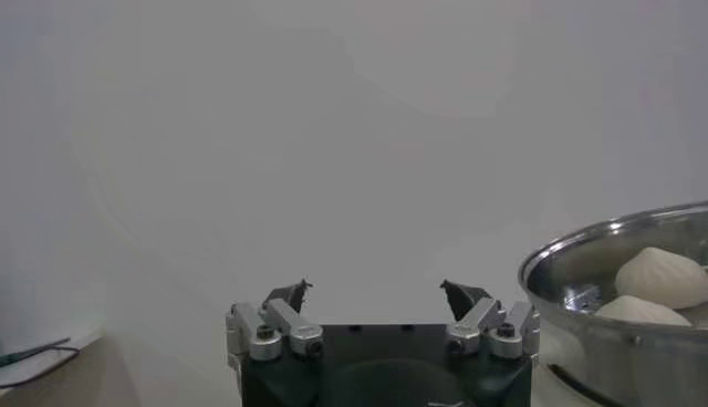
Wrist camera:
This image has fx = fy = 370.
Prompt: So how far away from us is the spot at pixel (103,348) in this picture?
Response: Judging by eye, the spot at pixel (103,348) is 627 mm from the camera.

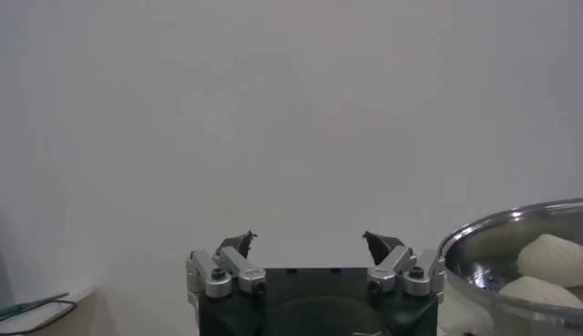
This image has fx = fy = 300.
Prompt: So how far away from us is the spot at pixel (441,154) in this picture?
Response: Judging by eye, the spot at pixel (441,154) is 590 mm from the camera.

